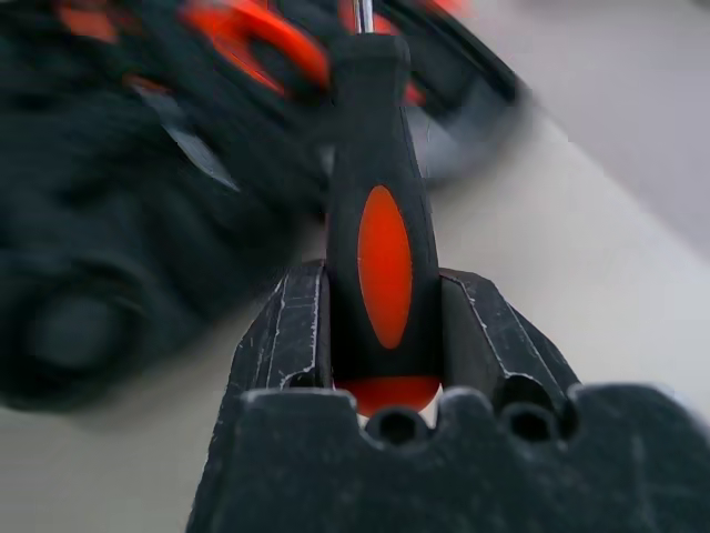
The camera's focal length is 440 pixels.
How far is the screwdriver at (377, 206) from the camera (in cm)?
9.7
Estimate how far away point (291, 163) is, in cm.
21.4
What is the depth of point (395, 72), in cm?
10.9
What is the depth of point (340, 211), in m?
0.097
